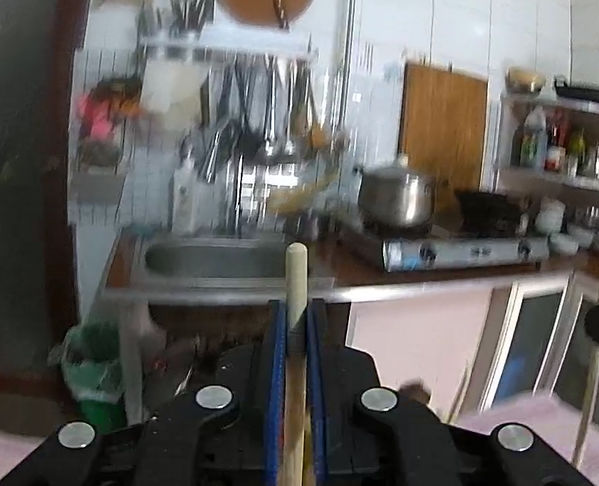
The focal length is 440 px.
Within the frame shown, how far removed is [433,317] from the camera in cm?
129.7

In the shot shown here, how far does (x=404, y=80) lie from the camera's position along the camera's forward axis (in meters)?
1.621

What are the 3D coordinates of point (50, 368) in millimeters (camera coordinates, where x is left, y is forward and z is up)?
(999, 1526, -526)

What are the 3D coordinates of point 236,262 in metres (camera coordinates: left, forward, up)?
(0.177, 1.230, -0.057)

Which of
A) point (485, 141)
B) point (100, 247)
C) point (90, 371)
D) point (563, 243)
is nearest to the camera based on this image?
point (90, 371)

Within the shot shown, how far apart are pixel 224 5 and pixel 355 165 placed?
71.9cm

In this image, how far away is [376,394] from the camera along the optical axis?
0.267 ft

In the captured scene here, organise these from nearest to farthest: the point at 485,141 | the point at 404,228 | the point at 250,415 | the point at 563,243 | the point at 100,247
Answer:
the point at 250,415
the point at 404,228
the point at 100,247
the point at 563,243
the point at 485,141

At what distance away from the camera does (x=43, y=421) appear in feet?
4.567

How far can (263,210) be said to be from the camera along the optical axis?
5.005 ft

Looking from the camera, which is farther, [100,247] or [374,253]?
[100,247]

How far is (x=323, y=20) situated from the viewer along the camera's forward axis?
4.806ft

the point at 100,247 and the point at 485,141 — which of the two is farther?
the point at 485,141

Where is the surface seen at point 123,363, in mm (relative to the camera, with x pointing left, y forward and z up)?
(427, 991, -301)

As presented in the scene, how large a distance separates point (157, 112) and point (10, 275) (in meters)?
0.860

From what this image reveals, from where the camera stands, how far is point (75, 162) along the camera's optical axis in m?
1.342

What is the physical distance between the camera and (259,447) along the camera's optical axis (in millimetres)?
71

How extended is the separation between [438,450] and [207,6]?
5.015 ft

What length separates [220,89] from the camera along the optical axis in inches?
54.00

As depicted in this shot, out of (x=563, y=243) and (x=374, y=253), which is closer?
(x=374, y=253)

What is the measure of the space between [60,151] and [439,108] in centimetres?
146.6

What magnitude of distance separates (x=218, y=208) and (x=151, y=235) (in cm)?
25.1

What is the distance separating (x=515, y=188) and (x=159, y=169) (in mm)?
1589
